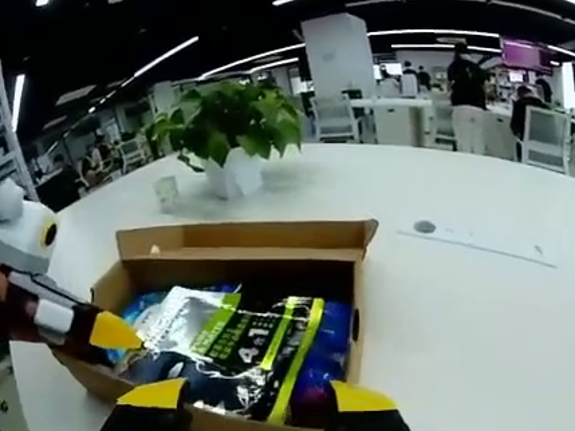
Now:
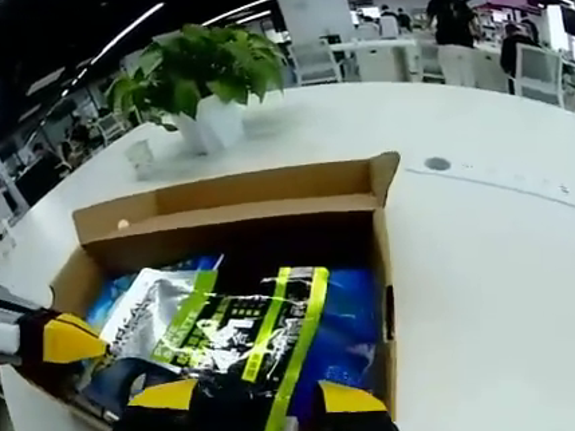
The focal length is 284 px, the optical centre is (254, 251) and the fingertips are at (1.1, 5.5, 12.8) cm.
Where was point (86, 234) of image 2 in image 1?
[126, 252]
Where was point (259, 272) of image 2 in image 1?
[273, 298]
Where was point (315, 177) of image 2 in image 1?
[317, 232]
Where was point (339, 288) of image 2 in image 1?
[329, 315]
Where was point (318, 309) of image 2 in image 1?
[315, 326]
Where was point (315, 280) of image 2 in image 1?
[314, 307]
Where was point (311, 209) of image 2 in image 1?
[310, 256]
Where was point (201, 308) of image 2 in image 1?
[228, 319]
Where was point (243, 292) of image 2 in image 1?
[260, 310]
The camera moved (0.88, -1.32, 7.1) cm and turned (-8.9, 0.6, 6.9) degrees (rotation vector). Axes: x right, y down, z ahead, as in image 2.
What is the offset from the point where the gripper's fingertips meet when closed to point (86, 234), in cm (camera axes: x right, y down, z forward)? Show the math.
Match in image 1: (126, 252)
Lens distortion: too large to triangulate
Depth by eye ≈ 27.5 cm
Right of the camera ≈ -18.6 cm
Down from the camera ≈ -1.9 cm
Offset = (right, down, depth) - fingertips = (-18.6, -1.9, 27.5) - (1.1, 5.5, 12.8) = (-19.7, -7.4, 14.7) cm
Between the fingers? no
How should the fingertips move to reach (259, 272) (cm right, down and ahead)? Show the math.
Match in image 1: (273, 298)
Lens distortion: small
Without the rotation = (273, 298) rotated by (8.9, -0.6, -6.9) degrees = (273, 251)
Shift in y = 251 - 272 = -21 px
Pixels from centre = 251 - 251 = 0 px
Depth = (focal length * move down - pixels from centre * move ahead) / shift = (284 * (-1.32) - 0 * 7.1) / (-21) = (-374.88 - 0) / (-21) = -374.88 / (-21) = 17.9 cm
Right of the camera = (x - centre x) * depth / focal length = (259 - 254) * 17.9 / 284 = 0.3 cm
Down from the camera = (y - centre y) * depth / focal length = (272 - 251) * 17.9 / 284 = 1.3 cm
Offset = (right, down, depth) - fingertips = (0.3, 1.3, 17.9) - (1.1, 5.5, 12.8) = (-0.8, -4.2, 5.1) cm
Between the fingers? no
